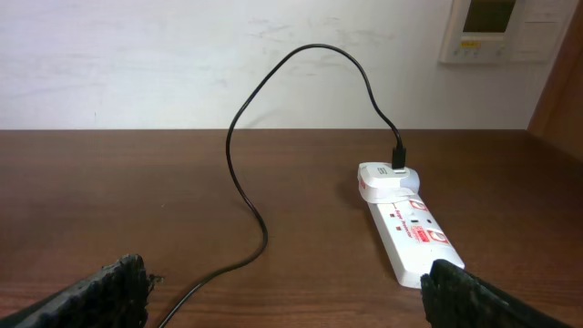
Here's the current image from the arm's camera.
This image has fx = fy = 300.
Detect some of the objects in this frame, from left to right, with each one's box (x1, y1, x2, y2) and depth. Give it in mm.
- black usb cable: [159, 44, 406, 328]; 368 mm
- white power strip: [358, 162, 465, 288]; 305 mm
- white wall thermostat: [440, 0, 526, 64]; 536 mm

